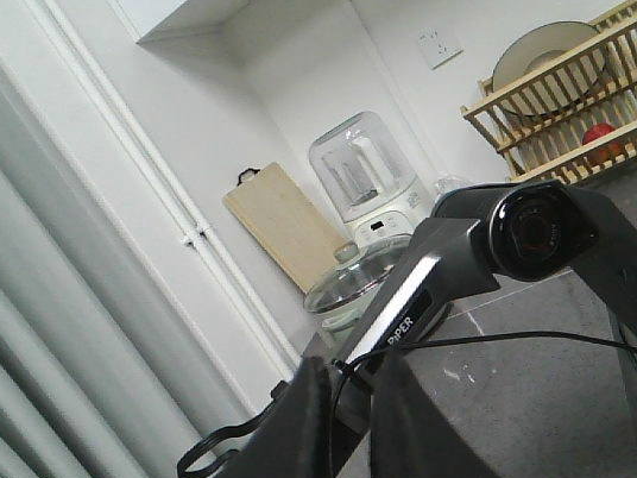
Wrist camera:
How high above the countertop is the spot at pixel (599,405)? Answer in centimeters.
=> Its height is 0.0 cm.
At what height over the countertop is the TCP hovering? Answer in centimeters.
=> The drop is 36.8 cm.
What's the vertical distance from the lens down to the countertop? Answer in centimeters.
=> The camera is at 42.0 cm.
